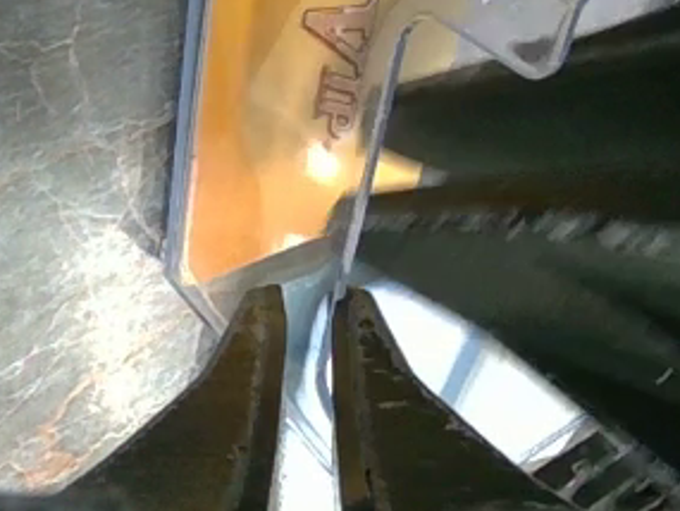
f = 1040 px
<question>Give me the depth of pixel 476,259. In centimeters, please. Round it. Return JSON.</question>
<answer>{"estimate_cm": 15}</answer>
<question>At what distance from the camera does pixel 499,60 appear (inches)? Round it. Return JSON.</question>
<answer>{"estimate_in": 6}</answer>
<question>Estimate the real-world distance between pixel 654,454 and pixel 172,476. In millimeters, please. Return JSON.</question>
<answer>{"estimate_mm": 94}</answer>
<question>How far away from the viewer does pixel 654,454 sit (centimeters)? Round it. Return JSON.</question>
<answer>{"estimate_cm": 15}</answer>
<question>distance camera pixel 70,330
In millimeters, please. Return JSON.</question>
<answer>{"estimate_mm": 176}</answer>
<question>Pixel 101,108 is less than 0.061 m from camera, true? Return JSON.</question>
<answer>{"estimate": false}</answer>
